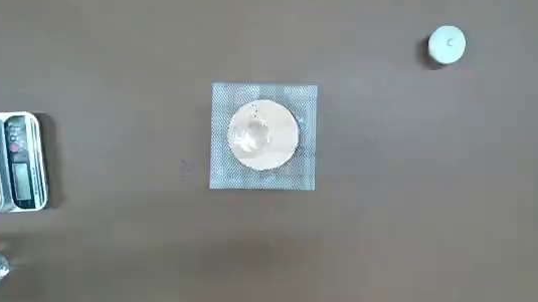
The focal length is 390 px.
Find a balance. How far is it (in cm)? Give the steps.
Location: (16, 174)
Edge pixels: (16, 112), (16, 211)
Size in pixels = 211 - 112 = 99 px
Real size ≈ 14.7 cm
Depth = focal length * real size / size in pixels = 390 * 14.7 / 99 = 57.9 cm
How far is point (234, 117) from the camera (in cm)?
45.8
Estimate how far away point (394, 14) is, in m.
0.57
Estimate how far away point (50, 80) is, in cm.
58.5
